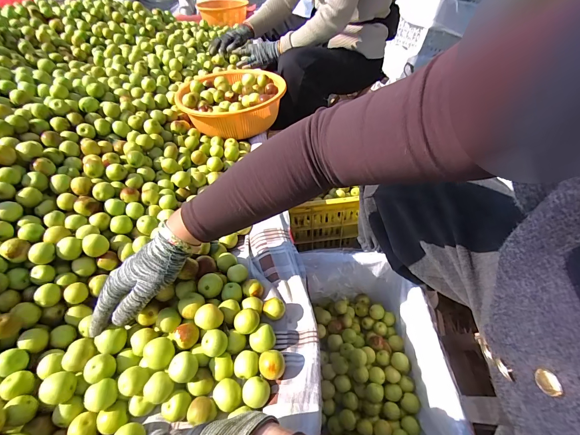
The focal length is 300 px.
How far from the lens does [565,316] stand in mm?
187

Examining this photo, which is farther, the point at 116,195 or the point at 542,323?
the point at 116,195

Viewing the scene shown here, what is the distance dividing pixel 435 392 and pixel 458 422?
0.178 ft

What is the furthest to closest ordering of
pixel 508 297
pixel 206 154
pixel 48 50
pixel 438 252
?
pixel 48 50
pixel 206 154
pixel 438 252
pixel 508 297

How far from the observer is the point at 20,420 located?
1.090 feet

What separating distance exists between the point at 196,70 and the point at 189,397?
887mm

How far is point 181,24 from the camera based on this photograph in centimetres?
122.4

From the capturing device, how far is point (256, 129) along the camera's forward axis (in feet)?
2.380

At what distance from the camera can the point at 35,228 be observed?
0.459 meters

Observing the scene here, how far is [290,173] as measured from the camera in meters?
0.339

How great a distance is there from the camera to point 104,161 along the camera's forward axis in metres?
0.579

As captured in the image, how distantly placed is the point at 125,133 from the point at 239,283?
0.453 metres

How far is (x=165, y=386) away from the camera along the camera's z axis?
0.348 metres

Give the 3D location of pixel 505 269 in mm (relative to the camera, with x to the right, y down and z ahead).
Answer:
(168, 41, 232)

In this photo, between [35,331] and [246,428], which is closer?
[246,428]

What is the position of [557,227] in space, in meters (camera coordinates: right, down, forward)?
(0.162, 0.006, 0.181)

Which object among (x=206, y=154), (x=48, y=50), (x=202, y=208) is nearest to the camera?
(x=202, y=208)

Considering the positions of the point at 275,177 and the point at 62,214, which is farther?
the point at 62,214

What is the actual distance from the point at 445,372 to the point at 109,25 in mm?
1338

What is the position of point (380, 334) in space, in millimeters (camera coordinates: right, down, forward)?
(206, 266, 679)

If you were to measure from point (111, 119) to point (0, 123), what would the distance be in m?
0.185

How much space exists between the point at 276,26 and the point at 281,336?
1.219 meters

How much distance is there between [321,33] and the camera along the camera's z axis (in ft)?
3.079
